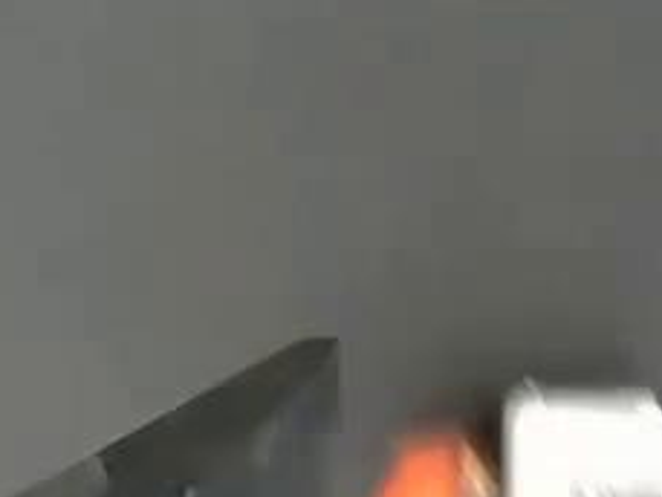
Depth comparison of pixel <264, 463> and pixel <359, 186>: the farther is pixel <359, 186>.
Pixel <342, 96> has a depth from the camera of 241mm.
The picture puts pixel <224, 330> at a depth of 272mm.
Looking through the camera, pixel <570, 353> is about 257mm away.
